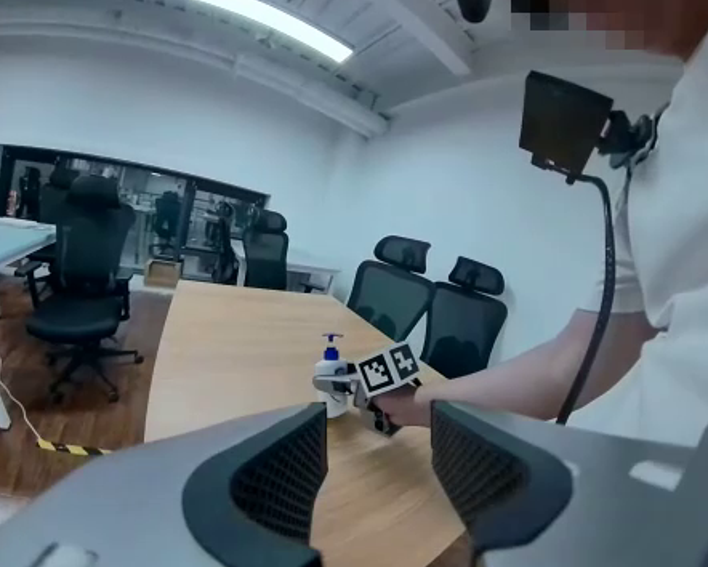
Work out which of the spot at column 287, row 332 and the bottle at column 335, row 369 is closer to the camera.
The bottle at column 335, row 369.
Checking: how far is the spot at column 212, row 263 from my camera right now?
About 239 centimeters.
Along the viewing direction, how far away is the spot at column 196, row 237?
About 227 centimeters.
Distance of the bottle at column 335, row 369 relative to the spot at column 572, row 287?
About 107 centimeters.
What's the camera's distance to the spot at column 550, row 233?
About 91 centimeters.
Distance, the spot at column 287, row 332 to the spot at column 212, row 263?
About 210 centimeters.
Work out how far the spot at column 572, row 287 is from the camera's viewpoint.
About 81 centimeters.
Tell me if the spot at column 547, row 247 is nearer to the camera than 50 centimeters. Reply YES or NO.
NO.
